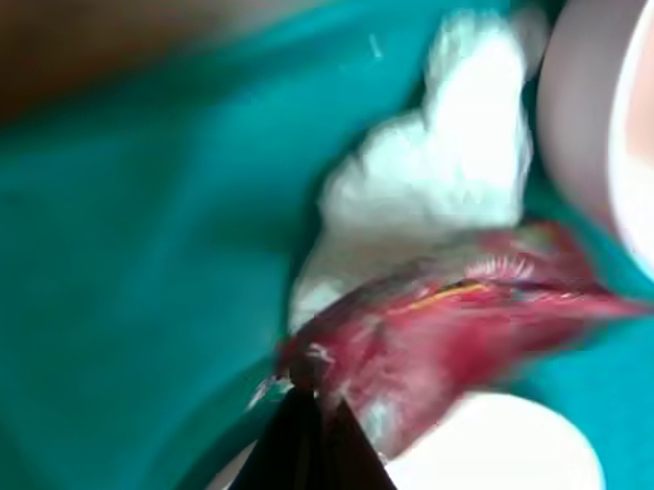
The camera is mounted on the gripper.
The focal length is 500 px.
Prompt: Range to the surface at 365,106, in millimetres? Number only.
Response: 145

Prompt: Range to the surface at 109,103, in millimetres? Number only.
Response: 129

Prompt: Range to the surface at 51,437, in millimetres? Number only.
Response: 159

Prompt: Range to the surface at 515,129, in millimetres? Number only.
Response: 145

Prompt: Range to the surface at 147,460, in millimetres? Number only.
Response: 173

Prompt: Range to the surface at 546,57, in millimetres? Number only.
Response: 146

